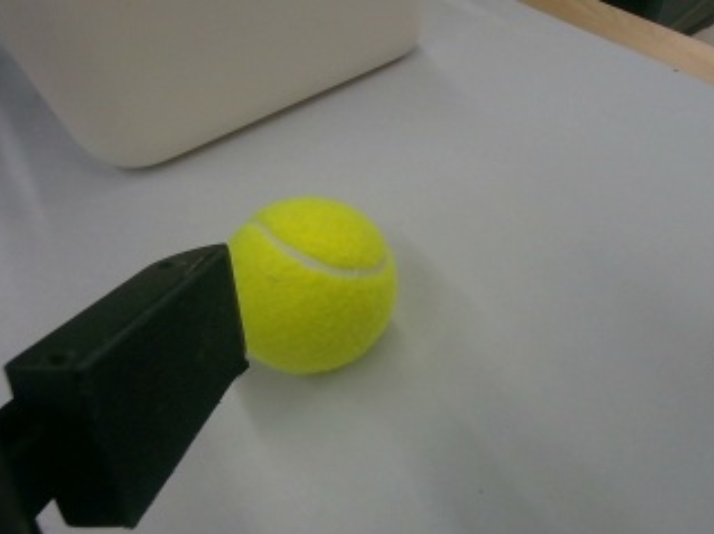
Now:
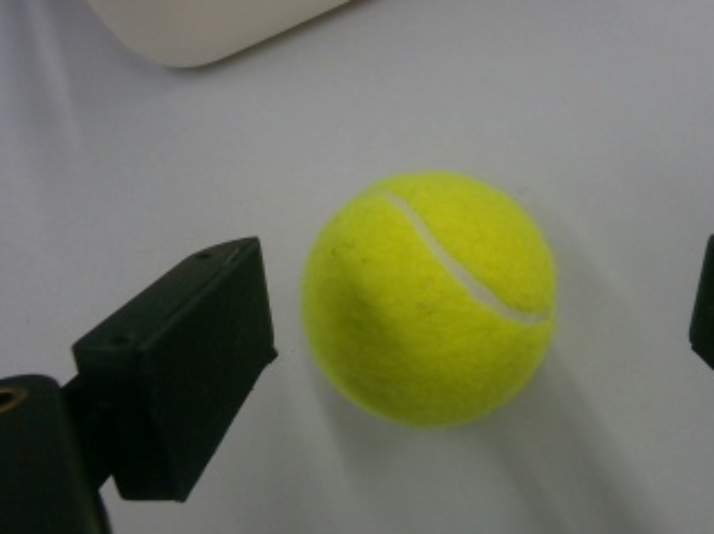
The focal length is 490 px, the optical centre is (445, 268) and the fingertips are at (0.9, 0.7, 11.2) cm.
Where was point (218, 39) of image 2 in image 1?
[166, 144]
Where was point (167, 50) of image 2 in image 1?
[121, 154]
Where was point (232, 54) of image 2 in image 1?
[176, 156]
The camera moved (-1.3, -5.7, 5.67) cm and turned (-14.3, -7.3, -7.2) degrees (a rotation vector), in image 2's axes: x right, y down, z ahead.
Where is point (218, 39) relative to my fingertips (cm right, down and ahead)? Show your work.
Same point in image 1: (166, 144)
Lens distortion: small
Corrected for the turn = (166, 144) rotated by (14.3, 7.3, 7.2) degrees = (245, -18)
Shift in y = -18 − 39 = -57 px
Pixels from centre = -18 − 268 = -286 px
Depth = (focal length × move down − pixels from centre × move ahead) / shift = (490 × (-5.7) − (-286) × 5.67) / (-57) = (-2793 − (-1621.62)) / (-57) = -1171.38 / (-57) = 20.6 cm
Right of the camera ≈ -9.6 cm
Down from the camera ≈ -9.7 cm
From the fingertips = (right, down, depth) − fingertips = (-9.6, -9.7, 20.6) − (0.9, 0.7, 11.2) = (-10.5, -10.4, 9.4) cm
Between the fingers? no
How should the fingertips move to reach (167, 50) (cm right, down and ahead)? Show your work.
Same point in image 1: (121, 154)
Lens distortion: small
Corrected for the turn = (121, 154) rotated by (14.3, 7.3, 7.2) degrees = (201, -10)
Shift in y = -10 − 50 = -60 px
Pixels from centre = -10 − 268 = -278 px
Depth = (focal length × move down − pixels from centre × move ahead) / shift = (490 × (-5.7) − (-278) × 5.67) / (-60) = (-2793 − (-1576.26)) / (-60) = -1216.74 / (-60) = 20.3 cm
Right of the camera ≈ -11.7 cm
Down from the camera ≈ -9.1 cm
From the fingertips = (right, down, depth) − fingertips = (-11.7, -9.1, 20.3) − (0.9, 0.7, 11.2) = (-12.6, -9.8, 9.1) cm
Between the fingers? no
